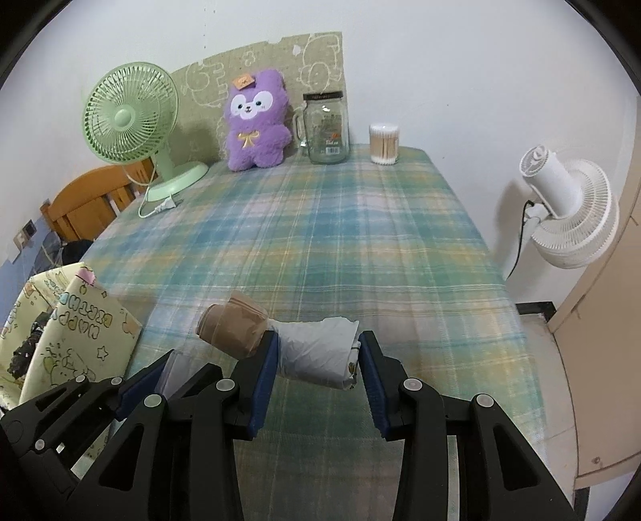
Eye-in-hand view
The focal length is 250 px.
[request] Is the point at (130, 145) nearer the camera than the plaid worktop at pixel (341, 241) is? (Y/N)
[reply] N.
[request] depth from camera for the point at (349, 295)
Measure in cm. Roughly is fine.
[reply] It's 21 cm away.
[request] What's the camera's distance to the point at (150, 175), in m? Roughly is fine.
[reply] Around 0.56 m.
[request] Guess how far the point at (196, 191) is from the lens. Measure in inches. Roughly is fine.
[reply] The point at (196, 191) sits about 17 in away.
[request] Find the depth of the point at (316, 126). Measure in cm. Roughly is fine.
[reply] The depth is 38 cm.
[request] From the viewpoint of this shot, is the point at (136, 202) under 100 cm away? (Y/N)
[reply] Y.
